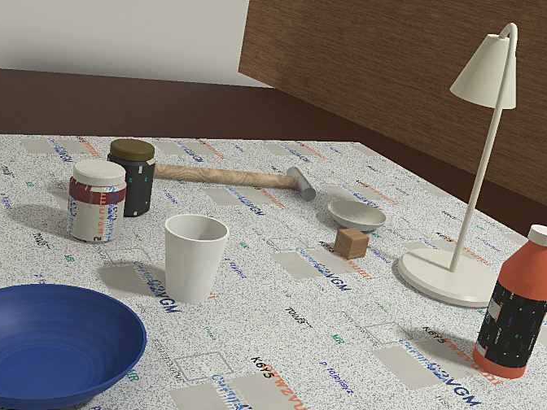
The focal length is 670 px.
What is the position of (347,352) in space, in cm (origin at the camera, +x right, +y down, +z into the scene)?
(8.5, 16.9, 76.2)

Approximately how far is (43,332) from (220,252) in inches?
8.30

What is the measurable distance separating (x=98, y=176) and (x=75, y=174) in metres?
0.033

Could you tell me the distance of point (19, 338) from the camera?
67.0 centimetres

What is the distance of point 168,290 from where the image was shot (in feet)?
2.648

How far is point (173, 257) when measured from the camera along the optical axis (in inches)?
30.64

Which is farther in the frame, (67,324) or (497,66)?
(497,66)

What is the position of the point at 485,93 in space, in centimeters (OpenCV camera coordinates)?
(30.4, -15.9, 94.9)

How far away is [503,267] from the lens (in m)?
0.754

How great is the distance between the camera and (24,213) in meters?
0.949

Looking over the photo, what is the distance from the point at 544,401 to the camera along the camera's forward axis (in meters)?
0.739

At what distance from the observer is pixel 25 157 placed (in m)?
1.150

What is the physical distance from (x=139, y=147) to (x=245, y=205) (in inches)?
8.78

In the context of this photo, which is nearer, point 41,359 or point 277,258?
point 41,359

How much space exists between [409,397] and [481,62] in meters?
0.503

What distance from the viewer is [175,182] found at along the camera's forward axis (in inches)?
45.91

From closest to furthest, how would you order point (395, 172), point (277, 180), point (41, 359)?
point (41, 359) → point (277, 180) → point (395, 172)

